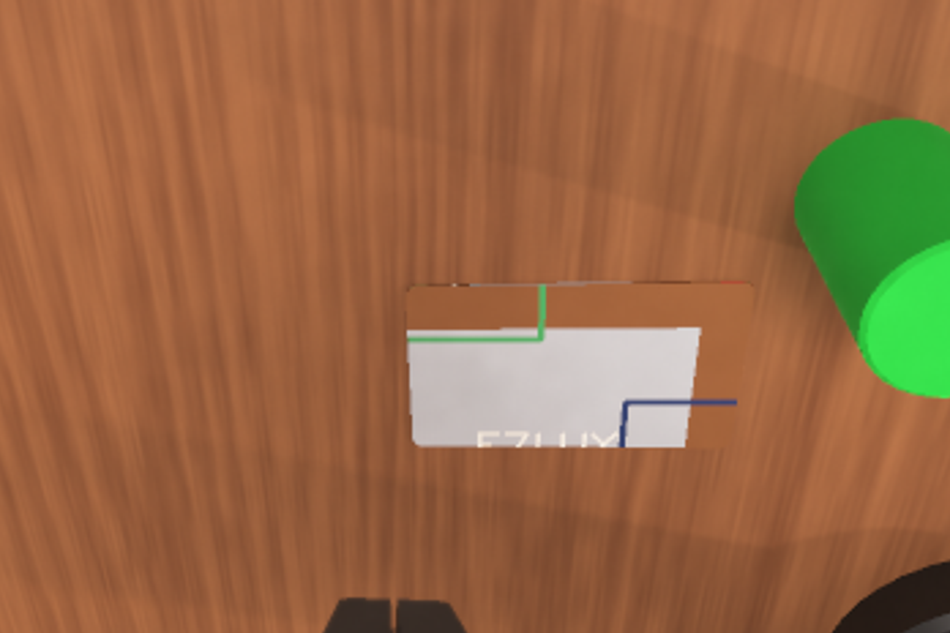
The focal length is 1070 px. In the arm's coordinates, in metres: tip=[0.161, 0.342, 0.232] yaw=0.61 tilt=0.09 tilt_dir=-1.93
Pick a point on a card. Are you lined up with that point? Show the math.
Card: at (577, 364)
Where the gripper would land: (430, 50)
Gap right in the picture ≈ 0.044 m
Gap up in the picture ≈ -0.083 m
Picture right, in the arm's axes = (cos(yaw), sin(yaw)) = (cos(0.61), sin(0.61)) = (0.820, 0.573)
Picture up, in the arm's axes = (-sin(yaw), cos(yaw)) = (-0.573, 0.820)
Move = gap right * picture right + gap up * picture up = 0.044 * (0.820, 0.573) + (-0.083) * (-0.573, 0.820) = (0.084, -0.043) m
Goal = tip + move = (0.161, 0.342) + (0.084, -0.043) = (0.245, 0.299) m
Length of the move = sqrt(0.084^2 + (-0.043)^2) = 0.094 m
Lined up (within 0.02 m)? 0.094 >= 0.02, so no
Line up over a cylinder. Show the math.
Cylinder: at (932, 260)
Where the gripper would land: (430, 50)
Gap right in the picture ≈ 0.094 m
Gap up in the picture ≈ -0.016 m
Picture right, in the arm's axes = (cos(yaw), sin(yaw)) = (cos(0.61), sin(0.61)) = (0.820, 0.573)
Picture up, in the arm's axes = (-sin(yaw), cos(yaw)) = (-0.573, 0.820)
Move = gap right * picture right + gap up * picture up = 0.094 * (0.820, 0.573) + (-0.016) * (-0.573, 0.820) = (0.086, 0.041) m
Goal = tip + move = (0.161, 0.342) + (0.086, 0.041) = (0.247, 0.383) m
Length of the move = sqrt(0.086^2 + 0.041^2) = 0.095 m
Lined up already (within 0.02 m)? 0.095 >= 0.02, so no
